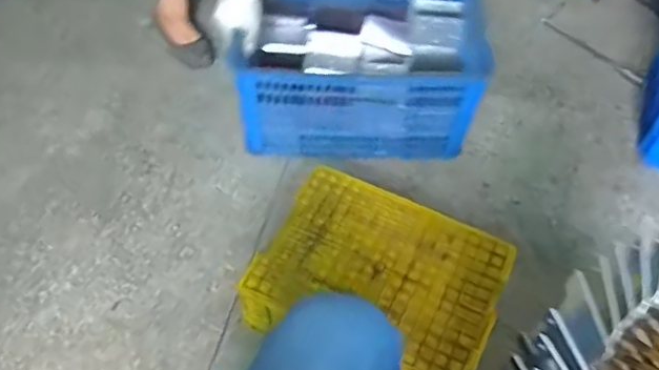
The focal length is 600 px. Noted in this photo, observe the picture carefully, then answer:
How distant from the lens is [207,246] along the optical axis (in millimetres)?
1130

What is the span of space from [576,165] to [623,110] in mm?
164

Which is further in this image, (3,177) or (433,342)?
(3,177)

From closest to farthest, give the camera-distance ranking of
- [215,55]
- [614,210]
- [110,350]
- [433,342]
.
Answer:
[433,342]
[110,350]
[614,210]
[215,55]

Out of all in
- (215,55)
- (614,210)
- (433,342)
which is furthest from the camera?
(215,55)

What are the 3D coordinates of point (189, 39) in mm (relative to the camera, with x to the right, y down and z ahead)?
(-308, -322, 1342)

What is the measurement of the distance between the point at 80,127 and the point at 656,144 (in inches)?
45.06

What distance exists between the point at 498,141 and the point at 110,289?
810 millimetres

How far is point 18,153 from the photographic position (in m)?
1.198

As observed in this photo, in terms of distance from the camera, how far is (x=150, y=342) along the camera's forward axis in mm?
1025

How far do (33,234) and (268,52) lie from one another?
22.16 inches

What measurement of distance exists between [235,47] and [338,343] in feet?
2.145

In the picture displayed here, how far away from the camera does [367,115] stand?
1.134 meters

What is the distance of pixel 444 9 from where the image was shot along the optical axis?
3.883 ft

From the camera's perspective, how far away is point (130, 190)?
1183 mm

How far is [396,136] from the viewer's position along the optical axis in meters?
1.163

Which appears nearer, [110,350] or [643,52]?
[110,350]

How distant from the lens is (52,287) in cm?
106.5

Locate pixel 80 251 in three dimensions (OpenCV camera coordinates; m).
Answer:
(-0.457, 0.123, 1.110)

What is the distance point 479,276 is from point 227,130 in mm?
632

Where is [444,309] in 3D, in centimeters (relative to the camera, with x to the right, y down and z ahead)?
(17.9, 19.4, 93.2)

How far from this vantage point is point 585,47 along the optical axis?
1.309m

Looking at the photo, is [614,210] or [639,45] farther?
[639,45]
